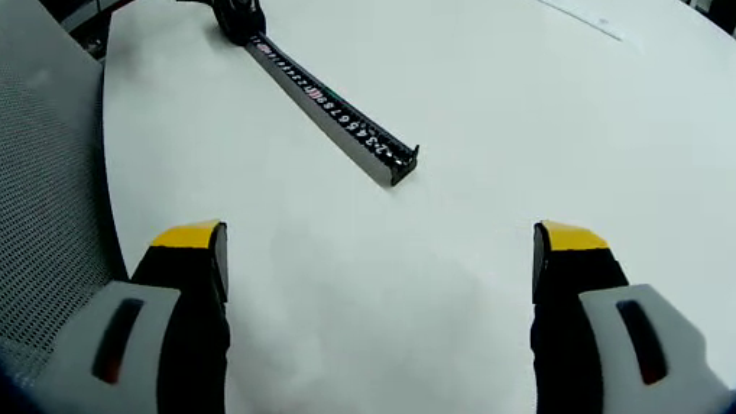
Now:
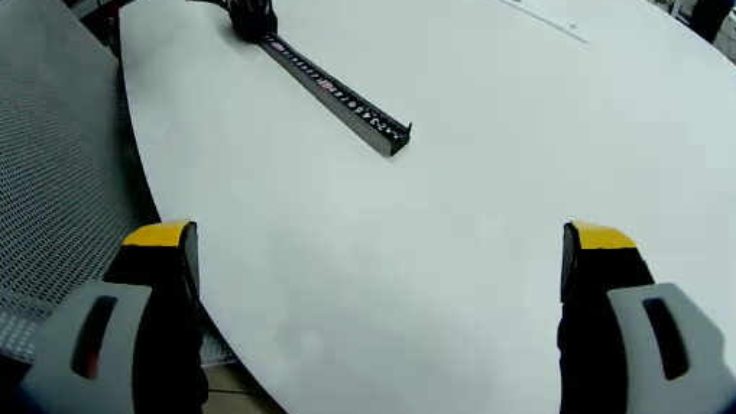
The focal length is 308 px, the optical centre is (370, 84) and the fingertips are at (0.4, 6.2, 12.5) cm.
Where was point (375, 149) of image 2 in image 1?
[373, 178]
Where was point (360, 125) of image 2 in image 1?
[355, 146]
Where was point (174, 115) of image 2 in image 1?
[152, 123]
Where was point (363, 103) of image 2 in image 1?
[358, 117]
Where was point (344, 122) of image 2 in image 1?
[335, 141]
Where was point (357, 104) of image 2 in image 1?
[351, 119]
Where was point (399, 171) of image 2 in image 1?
[401, 204]
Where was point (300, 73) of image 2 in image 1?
[286, 79]
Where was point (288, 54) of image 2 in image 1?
[274, 57]
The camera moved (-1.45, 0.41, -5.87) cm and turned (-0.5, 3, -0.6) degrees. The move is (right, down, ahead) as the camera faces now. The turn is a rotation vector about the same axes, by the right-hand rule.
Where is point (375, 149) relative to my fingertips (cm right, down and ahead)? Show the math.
In image 1: (373, 178)
Lens distortion: small
Without the rotation = (373, 178) rotated by (0.5, -3, 0.6) degrees = (356, 175)
Disparity in y = 175 - 149 = 26 px
Pixels from centre = 175 - 84 = 91 px
Depth = (focal length * move down - pixels from centre * move ahead) / disparity = (308 * 0.41 - 91 * (-5.87)) / 26 = (126.28 - (-534.17)) / 26 = 660.45 / 26 = 25.4 cm
Right of the camera: about 0.5 cm
Down from the camera: about 5.5 cm
From the fingertips = (right, down, depth) - fingertips = (0.5, 5.5, 25.4) - (0.4, 6.2, 12.5) = (0.1, -0.7, 12.9) cm
Between the fingers? no
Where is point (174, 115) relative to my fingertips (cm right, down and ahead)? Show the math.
In image 1: (152, 123)
Lens distortion: too large to triangulate
Estimated depth: about 27.9 cm
Right of the camera: about -20.9 cm
Down from the camera: about 3.3 cm
From the fingertips = (right, down, depth) - fingertips = (-20.9, 3.3, 27.9) - (0.4, 6.2, 12.5) = (-21.3, -2.9, 15.4) cm
Between the fingers? no
